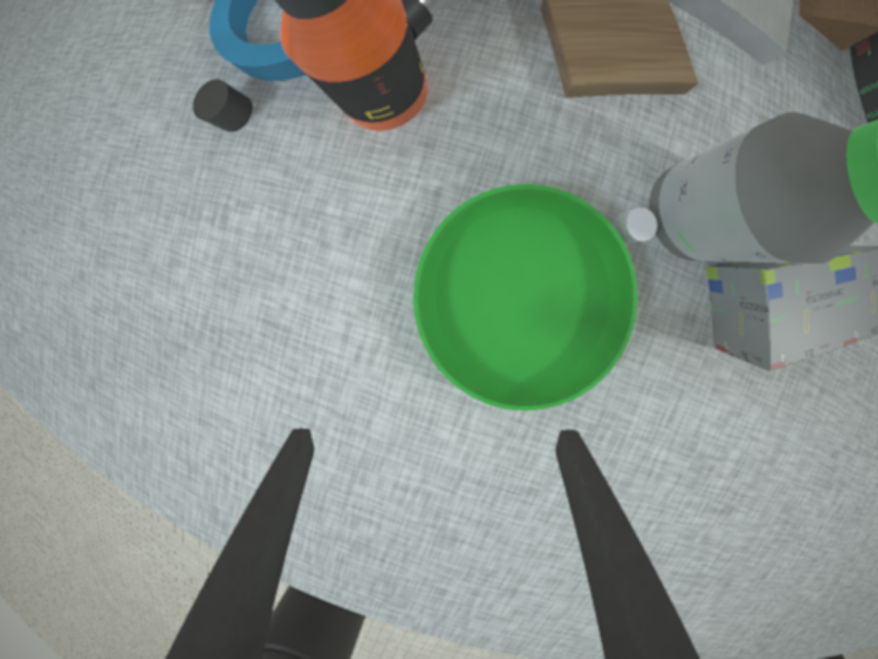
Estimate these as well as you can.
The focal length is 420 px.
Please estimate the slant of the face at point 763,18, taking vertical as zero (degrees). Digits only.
90
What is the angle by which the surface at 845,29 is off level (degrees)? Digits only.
90
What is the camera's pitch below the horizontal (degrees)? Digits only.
79
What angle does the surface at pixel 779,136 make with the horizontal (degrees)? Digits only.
63
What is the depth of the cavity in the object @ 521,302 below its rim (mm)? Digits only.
21
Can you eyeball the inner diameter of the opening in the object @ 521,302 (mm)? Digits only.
107
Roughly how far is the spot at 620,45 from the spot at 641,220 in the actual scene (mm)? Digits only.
98
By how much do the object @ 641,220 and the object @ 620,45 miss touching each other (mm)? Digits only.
68
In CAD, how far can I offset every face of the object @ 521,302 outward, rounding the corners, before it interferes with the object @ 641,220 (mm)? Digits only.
5
